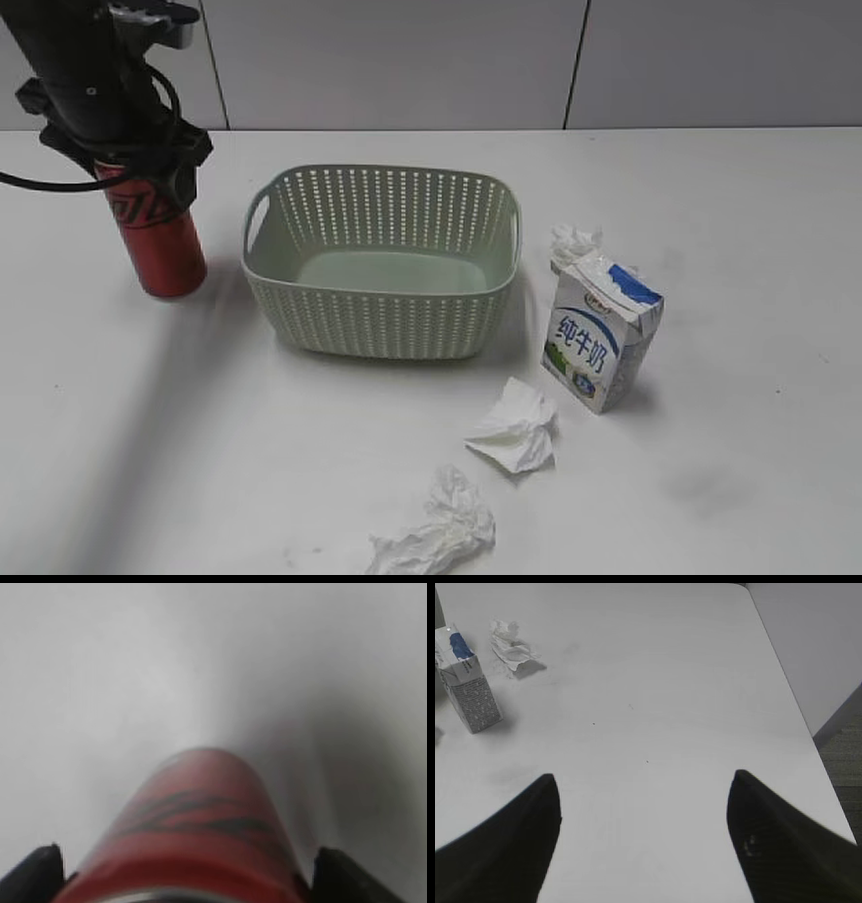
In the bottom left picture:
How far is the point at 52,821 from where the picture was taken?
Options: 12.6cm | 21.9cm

21.9cm

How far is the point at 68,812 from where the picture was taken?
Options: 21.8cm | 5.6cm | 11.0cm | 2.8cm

21.8cm

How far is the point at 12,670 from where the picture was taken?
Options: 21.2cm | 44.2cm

21.2cm

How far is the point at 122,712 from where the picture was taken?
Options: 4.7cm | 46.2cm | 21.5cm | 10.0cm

21.5cm

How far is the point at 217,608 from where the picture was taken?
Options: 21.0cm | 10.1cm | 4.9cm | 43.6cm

21.0cm

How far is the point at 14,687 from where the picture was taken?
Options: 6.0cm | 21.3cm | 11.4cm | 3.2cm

21.3cm

